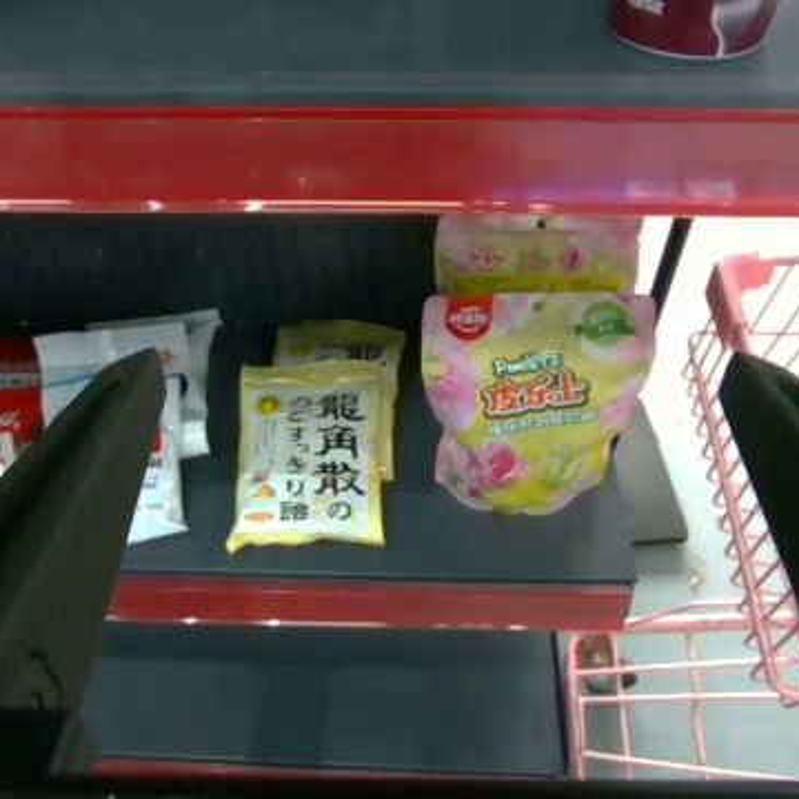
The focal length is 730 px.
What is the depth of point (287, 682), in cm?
93.5
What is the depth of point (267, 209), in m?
0.281
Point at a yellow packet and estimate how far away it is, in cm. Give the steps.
Position in the image: (309, 407)
Opposite edges: (241, 456), (374, 454)
Apparent span = √((374 - 241)² + (456 - 454)²) = 133 px
Physical span ≈ 11.7 cm
Depth = focal length × physical span / apparent span = 730 × 11.7 / 133 = 64.2 cm
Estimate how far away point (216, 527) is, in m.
0.618
